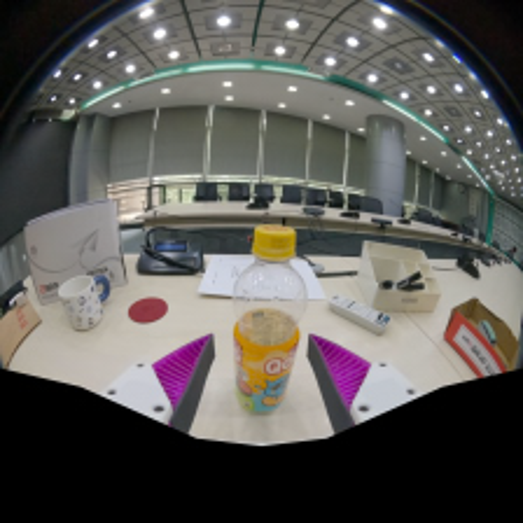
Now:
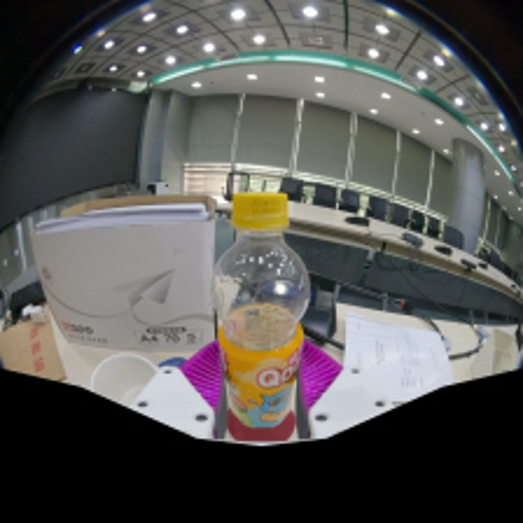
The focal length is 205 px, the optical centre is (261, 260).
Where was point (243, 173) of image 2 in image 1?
[161, 185]
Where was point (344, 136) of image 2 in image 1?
[253, 134]
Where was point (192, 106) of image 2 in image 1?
[112, 126]
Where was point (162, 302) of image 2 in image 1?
[94, 250]
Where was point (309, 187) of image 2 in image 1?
[223, 188]
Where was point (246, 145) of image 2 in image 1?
[161, 158]
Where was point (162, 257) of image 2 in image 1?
[93, 224]
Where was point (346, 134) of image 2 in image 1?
[256, 131]
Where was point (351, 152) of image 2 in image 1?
[261, 148]
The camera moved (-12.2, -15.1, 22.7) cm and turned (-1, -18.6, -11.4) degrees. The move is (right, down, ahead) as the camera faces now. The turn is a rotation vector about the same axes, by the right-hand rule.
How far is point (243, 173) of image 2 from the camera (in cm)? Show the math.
Same point in image 1: (161, 185)
Lens distortion: too large to triangulate
Depth by eye ≈ 444.8 cm
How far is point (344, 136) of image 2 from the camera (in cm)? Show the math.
Same point in image 1: (253, 134)
Lens distortion: too large to triangulate
Depth by eye ≈ 398.9 cm
